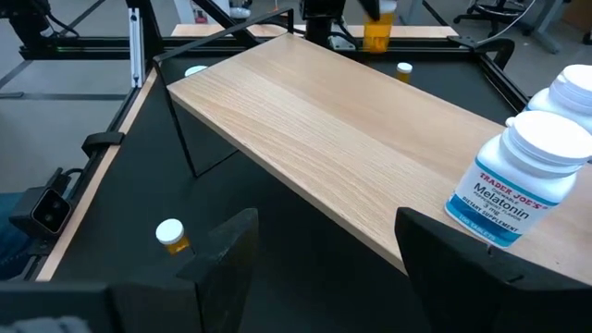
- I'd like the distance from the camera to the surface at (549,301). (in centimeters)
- 4.8 centimetres
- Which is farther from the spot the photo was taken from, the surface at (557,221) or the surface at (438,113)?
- the surface at (438,113)
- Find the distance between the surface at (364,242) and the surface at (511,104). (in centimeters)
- 53.7 centimetres
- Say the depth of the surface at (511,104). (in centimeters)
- 57.1 centimetres
